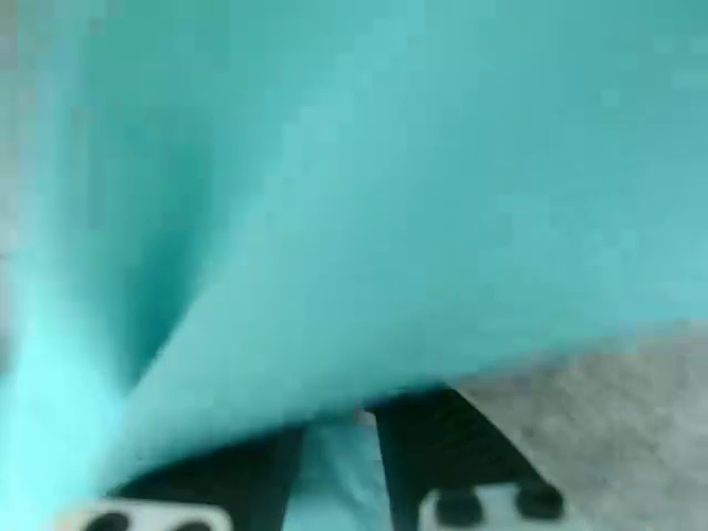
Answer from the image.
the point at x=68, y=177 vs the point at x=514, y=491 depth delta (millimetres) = 31
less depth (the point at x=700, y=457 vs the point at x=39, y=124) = point at x=39, y=124
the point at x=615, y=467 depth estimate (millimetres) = 157
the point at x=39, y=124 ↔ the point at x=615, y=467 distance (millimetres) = 182
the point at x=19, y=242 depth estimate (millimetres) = 118
